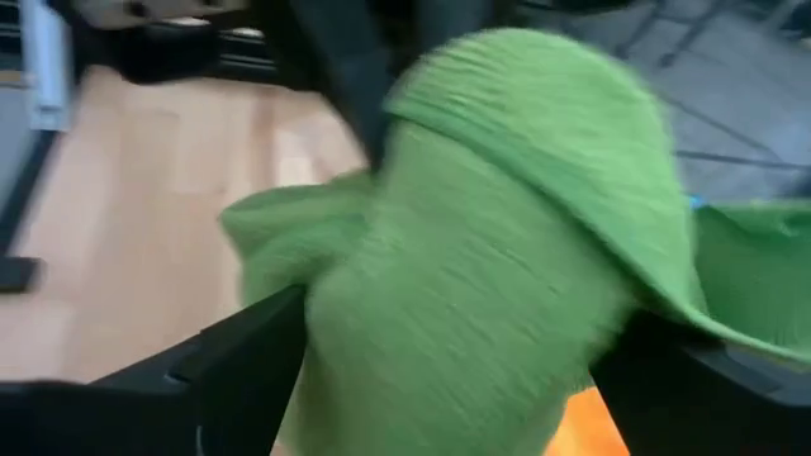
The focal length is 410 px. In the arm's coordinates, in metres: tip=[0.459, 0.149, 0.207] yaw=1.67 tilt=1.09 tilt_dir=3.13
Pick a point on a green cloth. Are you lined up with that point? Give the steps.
Green cloth: at (507, 241)
Spot straight below the gripper: (446, 299)
Error right in the image: about -0.002 m
Error up in the image: about -0.013 m (measured parallel to the ground, though from here the point appears above the landing spot)
Image right, in the arm's axes = (cos(yaw), sin(yaw)) = (cos(1.67), sin(1.67)) = (-0.099, 0.995)
Image up, in the arm's axes = (-sin(yaw), cos(yaw)) = (-0.995, -0.099)
Move = error right * image right + error up * image up = -0.002 * (-0.099, 0.995) + (-0.013) * (-0.995, -0.099) = (0.013, -0.001) m
Goal = tip + move = (0.459, 0.149) + (0.013, -0.001) = (0.472, 0.148) m
Distance to move = sqrt(0.013^2 + (-0.001)^2) = 0.013 m
Lined up (within 0.02 m)? 0.013 < 0.02, so yes
